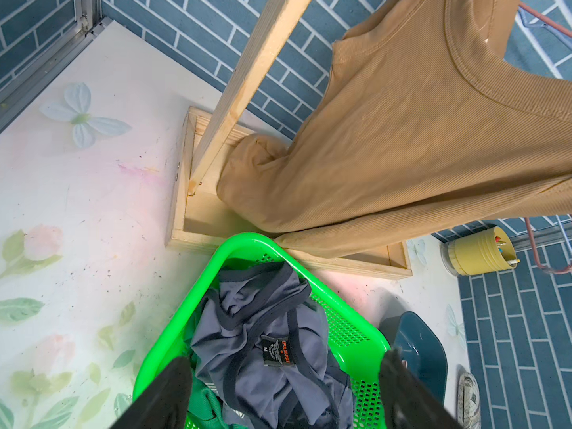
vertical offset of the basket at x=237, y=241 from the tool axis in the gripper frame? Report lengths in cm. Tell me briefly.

It's 12.8 centimetres down in the gripper's frame.

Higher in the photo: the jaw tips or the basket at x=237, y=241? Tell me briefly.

The basket at x=237, y=241 is higher in the photo.

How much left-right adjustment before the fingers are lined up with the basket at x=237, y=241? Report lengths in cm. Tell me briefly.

Probably 6.7 centimetres left.

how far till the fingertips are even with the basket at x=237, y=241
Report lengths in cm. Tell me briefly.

Still 26.3 centimetres.

